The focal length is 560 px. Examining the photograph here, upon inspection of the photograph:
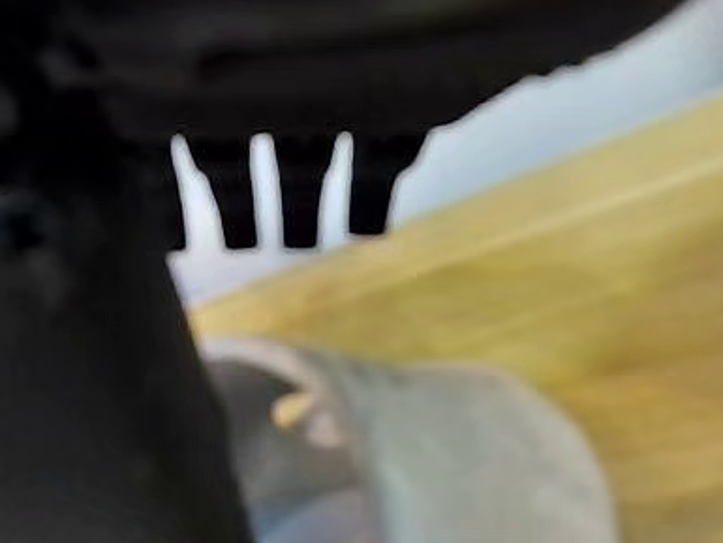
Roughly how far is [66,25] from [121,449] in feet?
0.14

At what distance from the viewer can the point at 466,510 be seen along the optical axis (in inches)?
3.85

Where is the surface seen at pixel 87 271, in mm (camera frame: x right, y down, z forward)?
(-27, 0, 53)

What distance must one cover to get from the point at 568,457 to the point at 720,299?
54 mm

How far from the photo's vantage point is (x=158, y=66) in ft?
0.17

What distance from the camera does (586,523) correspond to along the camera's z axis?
0.13 m

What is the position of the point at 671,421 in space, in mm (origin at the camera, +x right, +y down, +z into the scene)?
(71, 34, 143)

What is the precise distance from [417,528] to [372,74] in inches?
2.54

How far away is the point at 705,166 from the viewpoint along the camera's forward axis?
0.15m

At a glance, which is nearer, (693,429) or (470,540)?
(470,540)

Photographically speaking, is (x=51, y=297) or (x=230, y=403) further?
(x=230, y=403)

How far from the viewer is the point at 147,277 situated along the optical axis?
0.204 ft

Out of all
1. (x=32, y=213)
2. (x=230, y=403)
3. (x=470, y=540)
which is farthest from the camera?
(x=230, y=403)

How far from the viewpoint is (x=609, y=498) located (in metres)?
0.14

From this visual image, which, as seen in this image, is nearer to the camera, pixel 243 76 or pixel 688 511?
pixel 243 76

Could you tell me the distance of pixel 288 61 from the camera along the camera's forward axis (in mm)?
53

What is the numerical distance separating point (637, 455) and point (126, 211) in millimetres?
131

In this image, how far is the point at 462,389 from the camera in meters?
0.12

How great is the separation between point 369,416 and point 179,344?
3.4 centimetres

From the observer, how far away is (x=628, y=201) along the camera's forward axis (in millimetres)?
158

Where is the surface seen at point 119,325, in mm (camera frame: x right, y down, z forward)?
(-25, 6, 57)

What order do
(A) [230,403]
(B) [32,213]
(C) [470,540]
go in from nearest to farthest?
(B) [32,213] < (C) [470,540] < (A) [230,403]
